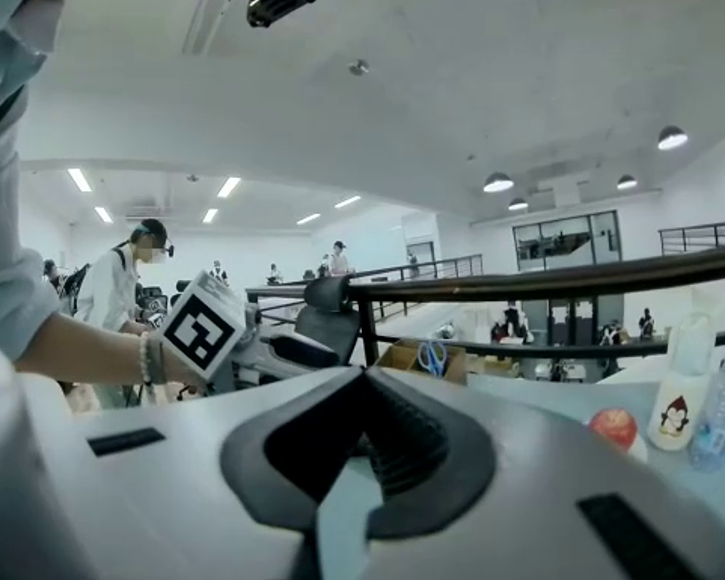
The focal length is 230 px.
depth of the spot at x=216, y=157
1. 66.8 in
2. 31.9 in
1
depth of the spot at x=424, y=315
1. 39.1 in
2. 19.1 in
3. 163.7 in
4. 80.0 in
3
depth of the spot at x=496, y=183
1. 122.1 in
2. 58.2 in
1
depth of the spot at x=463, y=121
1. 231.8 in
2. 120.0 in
2
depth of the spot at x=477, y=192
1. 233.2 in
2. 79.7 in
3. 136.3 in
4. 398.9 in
1
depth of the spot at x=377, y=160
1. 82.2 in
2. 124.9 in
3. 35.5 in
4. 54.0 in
2
